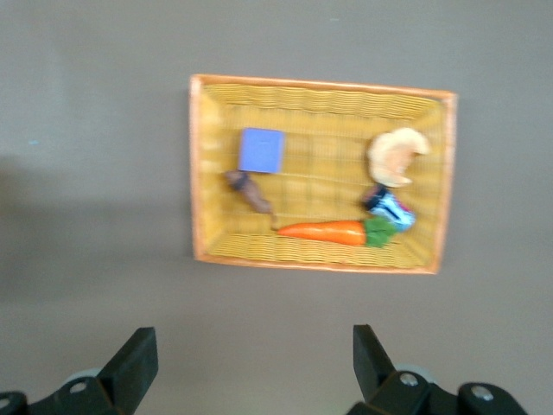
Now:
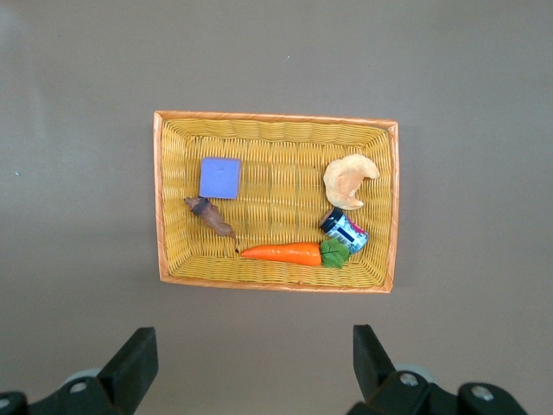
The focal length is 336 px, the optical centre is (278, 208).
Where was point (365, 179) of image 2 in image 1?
[414, 155]
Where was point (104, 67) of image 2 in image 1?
[130, 24]
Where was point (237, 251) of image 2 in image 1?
[273, 229]
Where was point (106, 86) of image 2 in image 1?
[133, 46]
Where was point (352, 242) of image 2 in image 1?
[397, 221]
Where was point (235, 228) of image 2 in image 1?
[272, 205]
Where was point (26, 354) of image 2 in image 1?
[47, 334]
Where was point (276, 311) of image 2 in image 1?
[311, 292]
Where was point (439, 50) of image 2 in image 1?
[497, 16]
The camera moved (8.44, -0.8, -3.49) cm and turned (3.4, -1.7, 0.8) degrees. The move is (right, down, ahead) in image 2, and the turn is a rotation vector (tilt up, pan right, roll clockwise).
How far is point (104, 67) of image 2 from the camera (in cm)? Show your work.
In image 1: (130, 24)
Lens distortion: small
With the camera's turn undone = (130, 24) rotated by (-3.4, 1.7, -0.8) degrees = (144, 53)
Parallax in x = 144 - 104 = 40 px
Pixels from centre = 144 - 278 = -134 px
Depth = (focal length * move right - pixels from centre * move ahead) / parallax = (336 * 8.44 - (-134) * (-3.49)) / 40 = (2835.84 - 467.66) / 40 = 2368.18 / 40 = 59.2 cm
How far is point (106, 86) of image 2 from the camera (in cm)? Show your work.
In image 1: (133, 46)
Lens distortion: small
With the camera's turn undone = (133, 46) rotated by (-3.4, 1.7, -0.8) degrees = (146, 74)
Parallax in x = 146 - 106 = 40 px
Pixels from centre = 146 - 278 = -132 px
Depth = (focal length * move right - pixels from centre * move ahead) / parallax = (336 * 8.44 - (-132) * (-3.49)) / 40 = (2835.84 - 460.68) / 40 = 2375.16 / 40 = 59.4 cm
